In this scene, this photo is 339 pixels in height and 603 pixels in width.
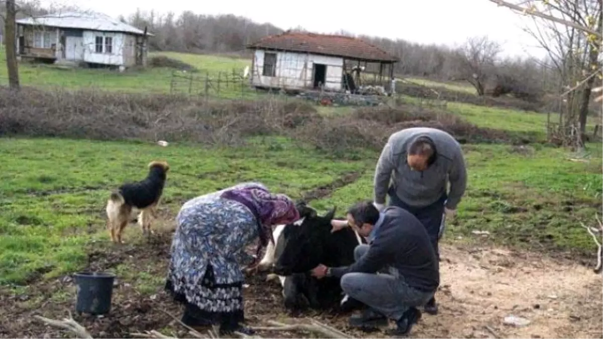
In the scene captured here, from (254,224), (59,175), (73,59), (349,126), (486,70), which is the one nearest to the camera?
(254,224)

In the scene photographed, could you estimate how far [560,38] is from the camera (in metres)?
25.7

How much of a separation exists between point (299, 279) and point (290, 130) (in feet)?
51.9

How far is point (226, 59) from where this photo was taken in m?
60.6

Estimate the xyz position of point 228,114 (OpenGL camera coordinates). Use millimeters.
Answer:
(-2320, 1766, -23453)

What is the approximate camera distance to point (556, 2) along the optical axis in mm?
6031

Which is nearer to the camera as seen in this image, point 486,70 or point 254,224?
point 254,224

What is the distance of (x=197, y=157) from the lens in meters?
17.5

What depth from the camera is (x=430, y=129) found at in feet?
21.2

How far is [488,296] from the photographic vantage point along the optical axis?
7539 millimetres

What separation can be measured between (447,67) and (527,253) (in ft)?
198

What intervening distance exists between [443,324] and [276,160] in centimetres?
1157

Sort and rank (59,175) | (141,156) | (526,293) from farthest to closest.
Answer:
1. (141,156)
2. (59,175)
3. (526,293)

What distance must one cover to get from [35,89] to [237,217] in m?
19.5

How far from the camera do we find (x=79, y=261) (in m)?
7.78

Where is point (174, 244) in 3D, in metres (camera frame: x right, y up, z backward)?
(-1.02, -0.60, -5.85)

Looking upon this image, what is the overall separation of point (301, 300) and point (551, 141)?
23.5 meters

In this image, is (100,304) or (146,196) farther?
(146,196)

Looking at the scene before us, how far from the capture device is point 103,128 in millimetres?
20016

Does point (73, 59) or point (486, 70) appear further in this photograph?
point (486, 70)

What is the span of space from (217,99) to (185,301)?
22006mm

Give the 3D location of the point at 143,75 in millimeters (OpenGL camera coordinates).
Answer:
(-9265, 5538, -43031)

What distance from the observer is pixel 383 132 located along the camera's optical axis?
2225 centimetres
